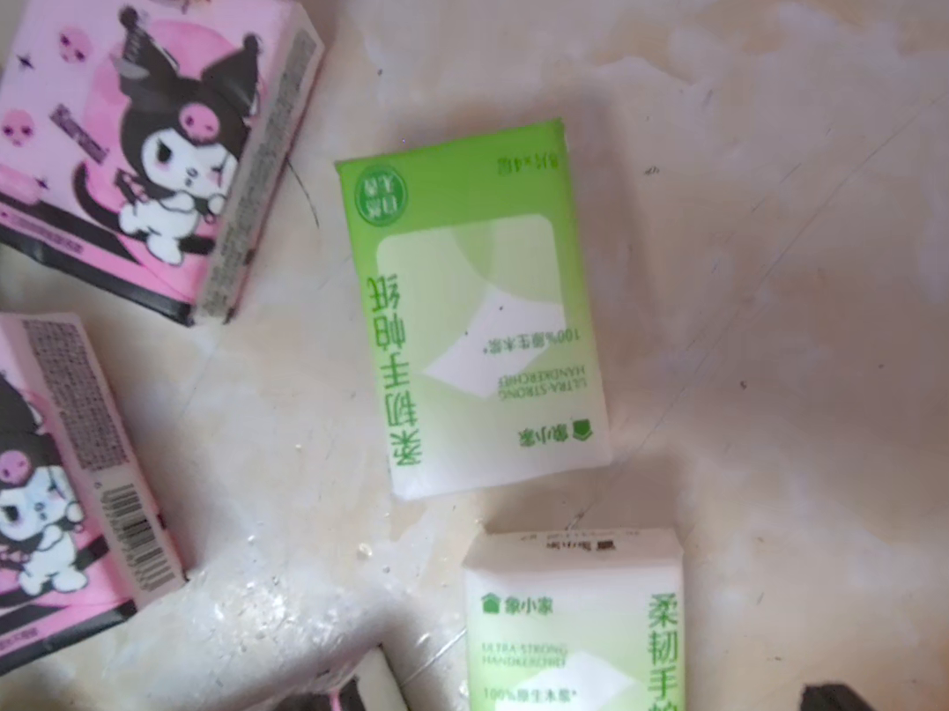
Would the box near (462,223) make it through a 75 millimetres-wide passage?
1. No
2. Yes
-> 2
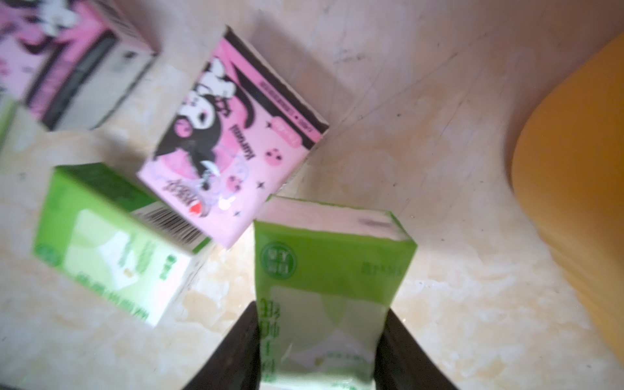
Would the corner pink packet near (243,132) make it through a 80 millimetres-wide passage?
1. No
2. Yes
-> 2
